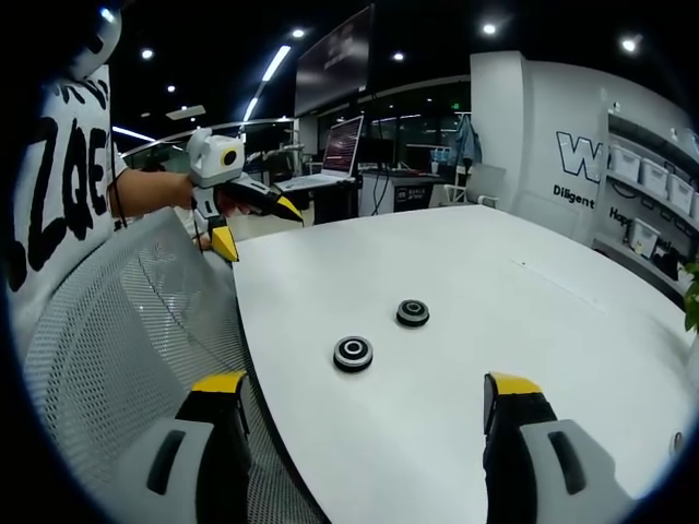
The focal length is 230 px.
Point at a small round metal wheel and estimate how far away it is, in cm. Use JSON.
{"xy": [353, 357], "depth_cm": 22.9}
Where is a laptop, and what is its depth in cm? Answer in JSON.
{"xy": [343, 139], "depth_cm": 82.8}
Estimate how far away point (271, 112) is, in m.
4.048
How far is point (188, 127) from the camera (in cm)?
339.1
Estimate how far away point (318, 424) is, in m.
0.174
